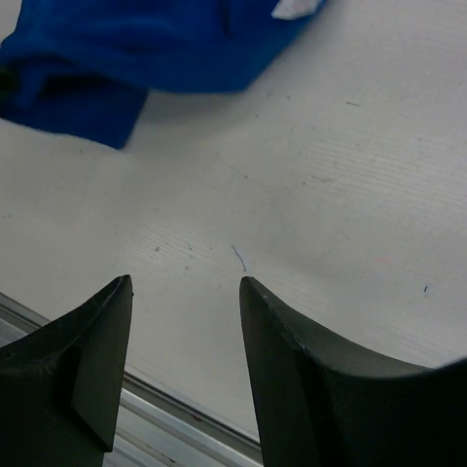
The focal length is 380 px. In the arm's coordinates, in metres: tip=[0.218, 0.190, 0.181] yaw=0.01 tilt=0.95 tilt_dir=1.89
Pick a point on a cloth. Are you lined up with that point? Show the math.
Cloth: pixel (89, 58)
Going straight down, the gripper lands at: (270, 263)
Error right in the image ≈ -0.092 m
Error up in the image ≈ 0.132 m
Image right, in the arm's axes = (cos(yaw), sin(yaw)) = (cos(0.01), sin(0.01)) = (1.000, 0.010)
Image up, in the arm's axes = (-sin(yaw), cos(yaw)) = (-0.010, 1.000)
Move = error right * image right + error up * image up = -0.092 * (1.000, 0.010) + 0.132 * (-0.010, 1.000) = (-0.093, 0.131) m
New position = tip + move = (0.218, 0.190) + (-0.093, 0.131) = (0.125, 0.321) m
Length of the move = sqrt((-0.093)^2 + 0.131^2) = 0.161 m
Lined up (within 0.02 m)? 0.161 >= 0.02, so no
